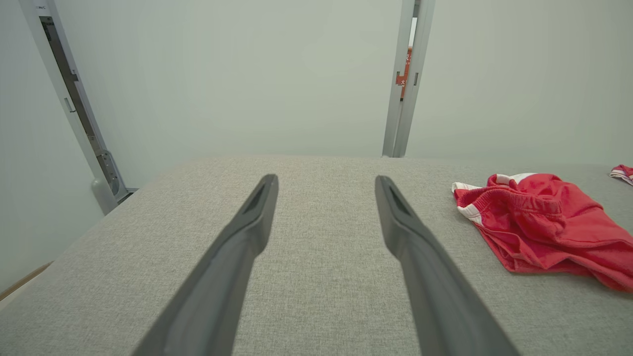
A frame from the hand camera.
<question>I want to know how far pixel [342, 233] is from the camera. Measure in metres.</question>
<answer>0.287 metres</answer>
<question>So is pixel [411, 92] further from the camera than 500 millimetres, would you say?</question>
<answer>Yep</answer>
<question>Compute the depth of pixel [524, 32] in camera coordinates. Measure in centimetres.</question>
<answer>61.2 centimetres</answer>
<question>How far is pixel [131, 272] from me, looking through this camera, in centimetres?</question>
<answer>24.6 centimetres</answer>
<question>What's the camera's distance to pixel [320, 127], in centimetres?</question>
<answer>77.1 centimetres</answer>
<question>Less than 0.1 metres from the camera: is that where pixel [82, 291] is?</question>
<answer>Nope</answer>
